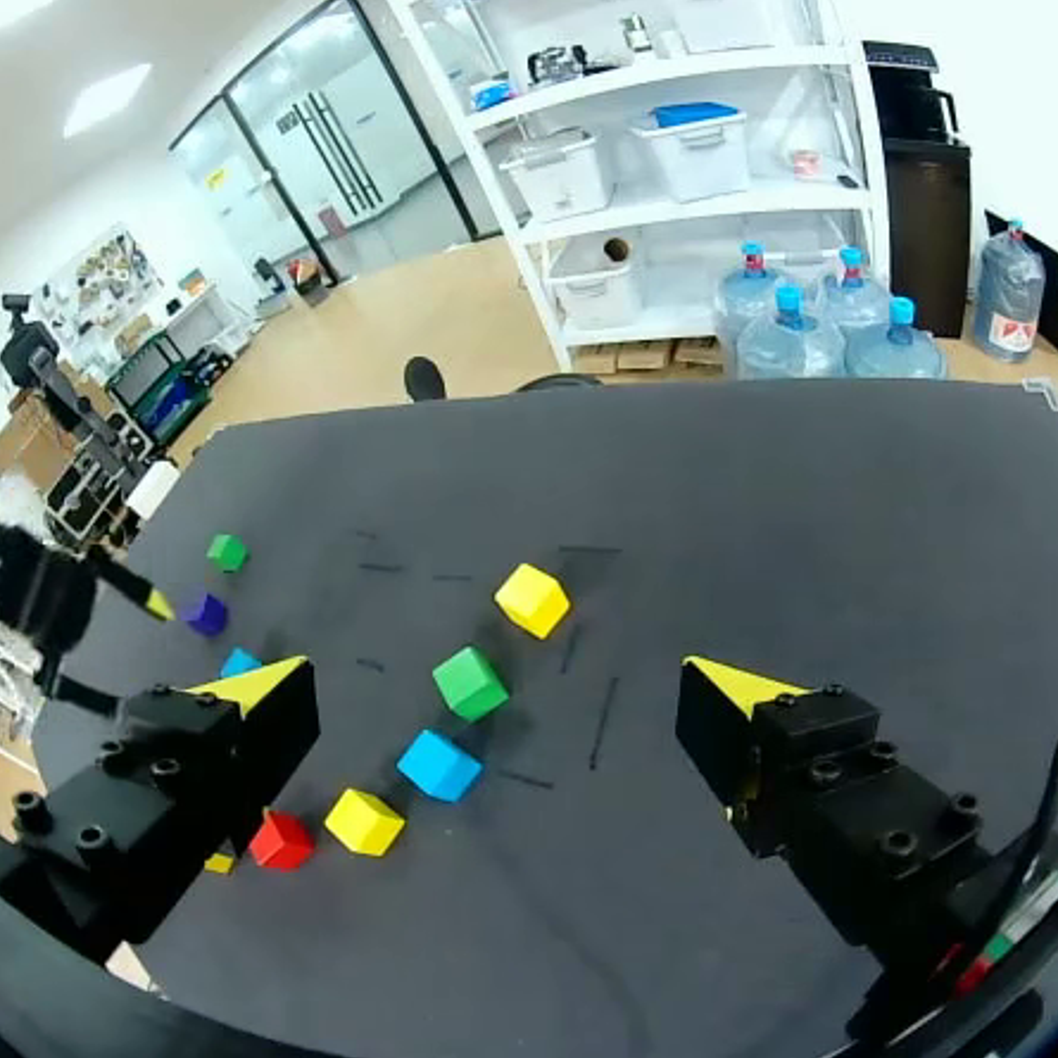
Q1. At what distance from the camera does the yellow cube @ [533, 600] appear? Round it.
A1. 0.30 metres.

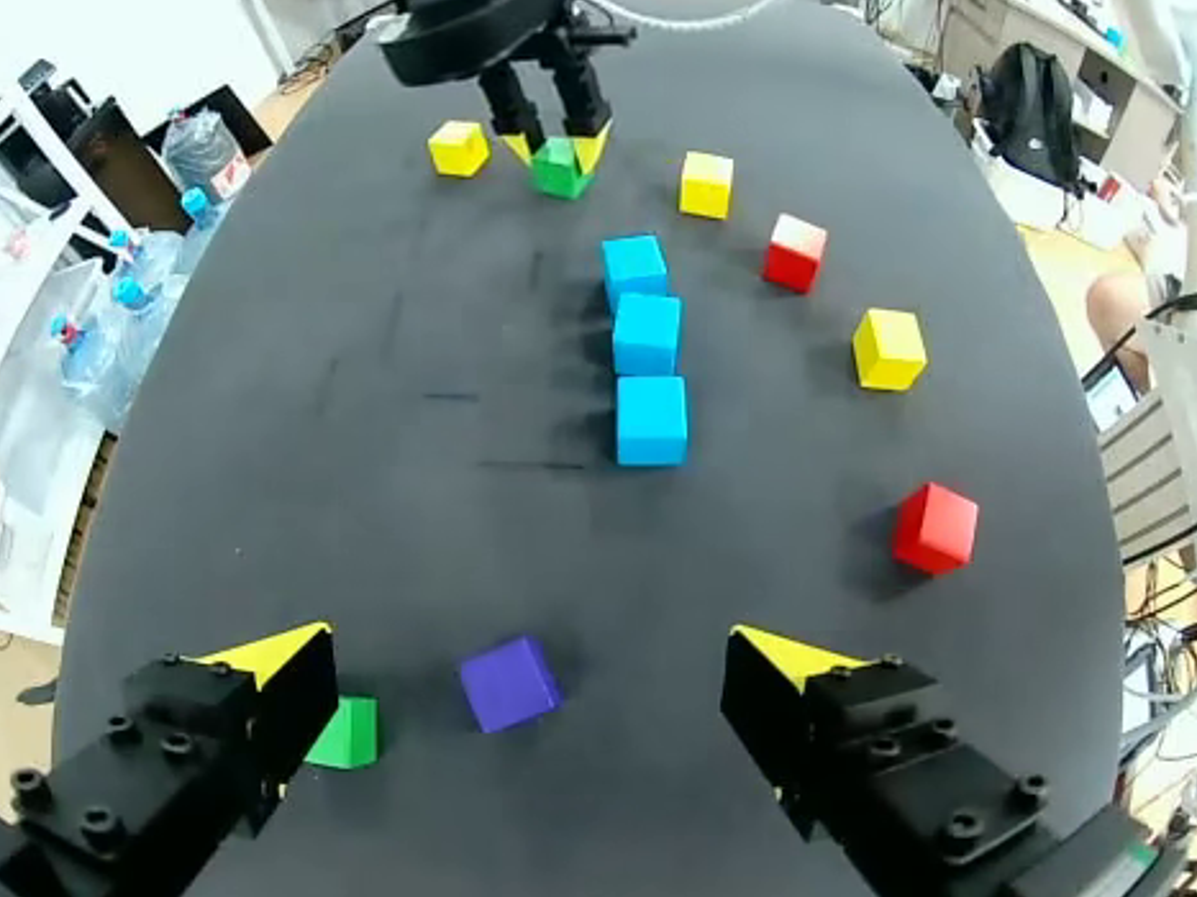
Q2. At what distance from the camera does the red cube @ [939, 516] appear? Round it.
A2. 0.18 metres.

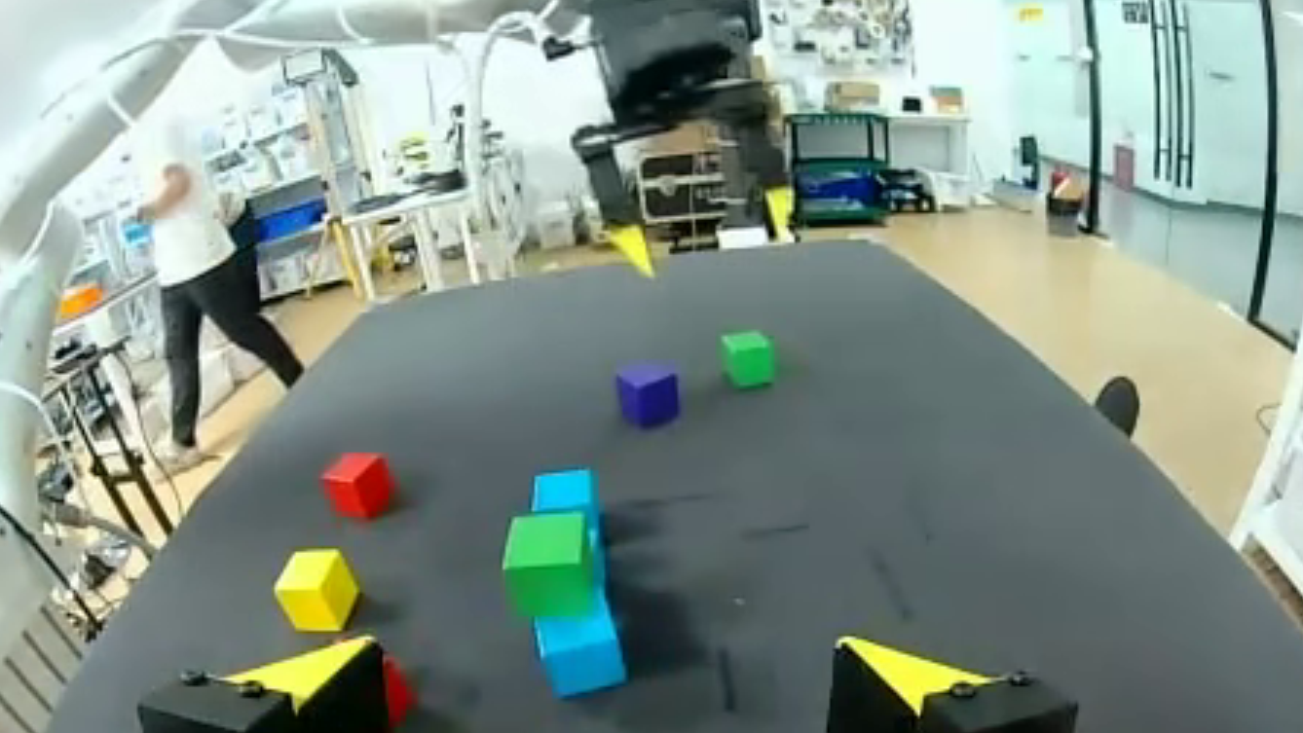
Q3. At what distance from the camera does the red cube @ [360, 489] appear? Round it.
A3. 0.35 metres.

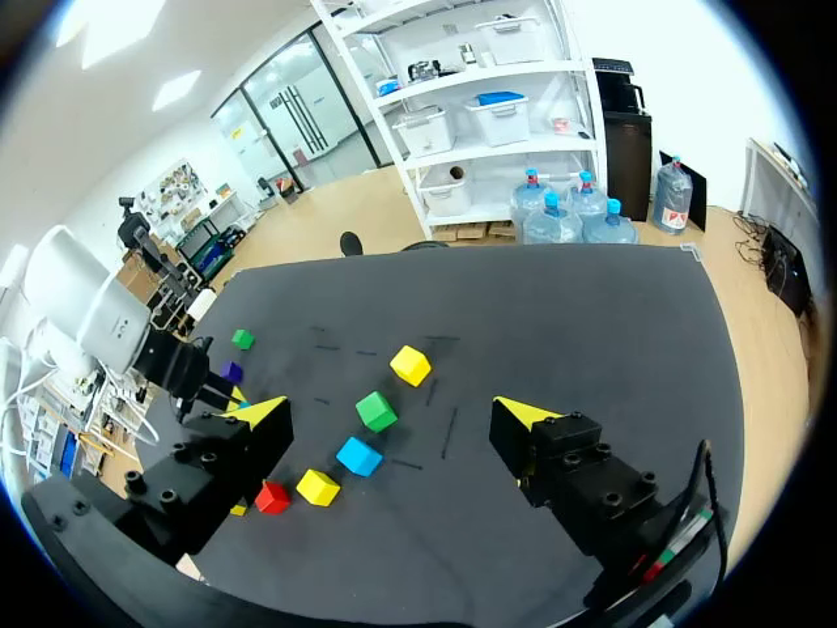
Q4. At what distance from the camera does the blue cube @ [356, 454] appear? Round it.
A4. 0.25 metres.

